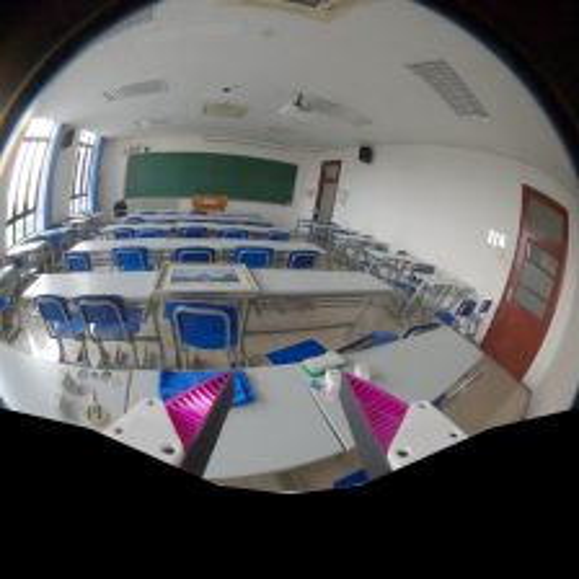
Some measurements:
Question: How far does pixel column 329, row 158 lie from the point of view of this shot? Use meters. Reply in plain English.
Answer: Depth: 6.30 meters.

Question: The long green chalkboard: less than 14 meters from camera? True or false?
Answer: true

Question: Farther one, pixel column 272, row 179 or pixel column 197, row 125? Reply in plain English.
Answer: It would be pixel column 272, row 179.

